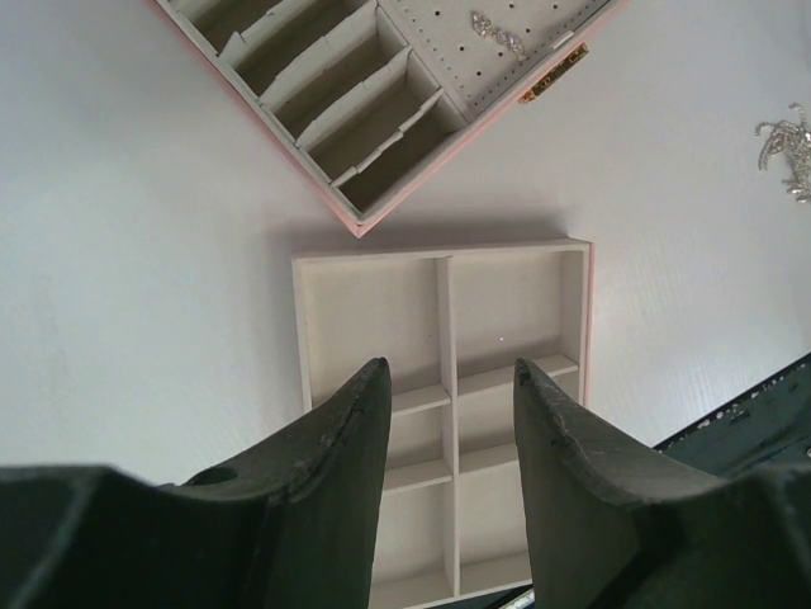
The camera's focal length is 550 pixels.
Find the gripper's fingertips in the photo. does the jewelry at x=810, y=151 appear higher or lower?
higher
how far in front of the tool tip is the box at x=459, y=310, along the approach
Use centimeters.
12.3 cm
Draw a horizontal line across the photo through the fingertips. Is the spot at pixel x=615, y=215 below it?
no
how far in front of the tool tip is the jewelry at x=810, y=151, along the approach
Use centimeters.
24.5 cm
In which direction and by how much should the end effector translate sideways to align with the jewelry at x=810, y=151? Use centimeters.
right: 25.2 cm
